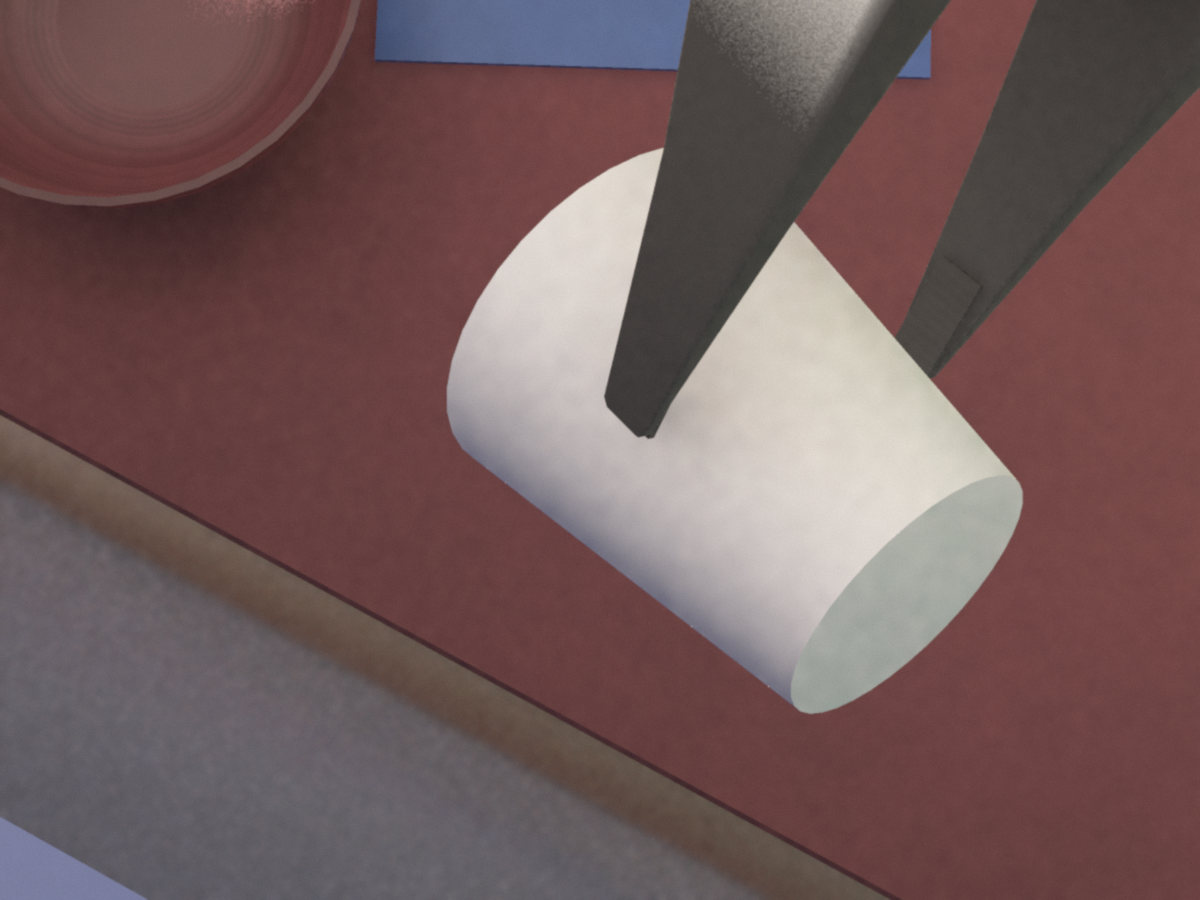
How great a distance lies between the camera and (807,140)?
277 millimetres

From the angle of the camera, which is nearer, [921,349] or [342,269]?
[921,349]

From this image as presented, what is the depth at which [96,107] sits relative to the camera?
2.066 feet

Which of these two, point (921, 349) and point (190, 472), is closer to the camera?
point (921, 349)

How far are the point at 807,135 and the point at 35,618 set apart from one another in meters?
0.177

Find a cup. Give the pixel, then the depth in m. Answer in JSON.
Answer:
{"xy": [753, 463], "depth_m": 0.332}

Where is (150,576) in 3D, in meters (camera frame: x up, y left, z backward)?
(-0.042, 0.148, -0.574)

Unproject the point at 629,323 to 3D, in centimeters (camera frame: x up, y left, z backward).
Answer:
(2.3, -0.5, -32.1)

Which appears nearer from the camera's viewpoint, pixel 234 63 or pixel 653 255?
pixel 653 255

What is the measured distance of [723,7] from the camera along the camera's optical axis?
282 mm

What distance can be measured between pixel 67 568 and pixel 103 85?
24.0 cm

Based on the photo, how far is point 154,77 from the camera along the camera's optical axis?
632 millimetres

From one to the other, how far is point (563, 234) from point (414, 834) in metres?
0.122

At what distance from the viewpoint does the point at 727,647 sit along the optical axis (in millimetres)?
349

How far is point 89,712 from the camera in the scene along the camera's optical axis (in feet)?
0.887

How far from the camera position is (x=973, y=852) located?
601mm

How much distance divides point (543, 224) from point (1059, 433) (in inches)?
12.58

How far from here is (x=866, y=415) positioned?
33.3 centimetres
